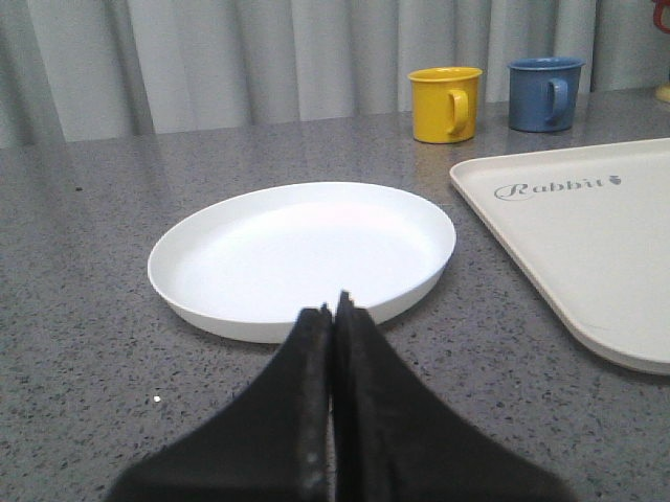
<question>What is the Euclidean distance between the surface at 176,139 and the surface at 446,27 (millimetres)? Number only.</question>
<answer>377</answer>
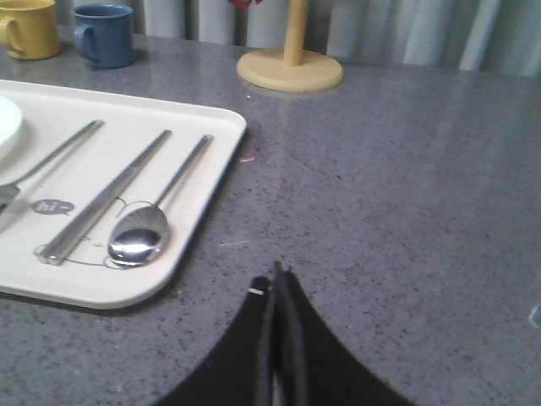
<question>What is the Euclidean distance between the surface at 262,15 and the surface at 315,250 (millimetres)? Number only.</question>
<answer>480</answer>
